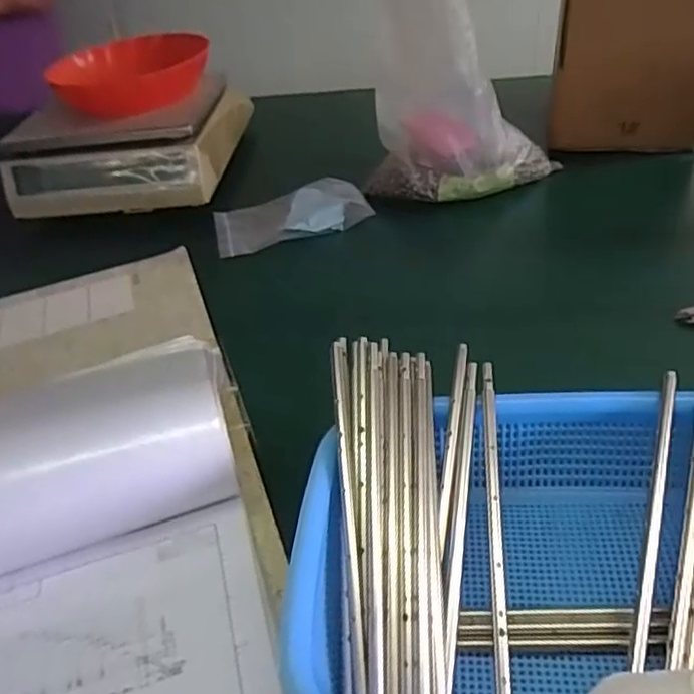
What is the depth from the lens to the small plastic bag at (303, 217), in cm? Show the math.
Opposite edges: (215, 233), (364, 196)
True size parallel to the image plane: about 18.7 cm
Size in pixels = sqrt((364 - 215)^2 + (233 - 196)^2) = 154 px
Focal length: about 650 px
Depth = focal length * true size / size in pixels = 650 * 18.7 / 154 = 78.9 cm
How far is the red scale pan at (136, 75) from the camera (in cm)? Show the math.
Opposite edges: (46, 82), (209, 49)
True size parallel to the image plane: about 22.4 cm
Size in pixels = sqrt((209 - 46)^2 + (82 - 49)^2) = 166 px
Depth = focal length * true size / size in pixels = 650 * 22.4 / 166 = 87.7 cm
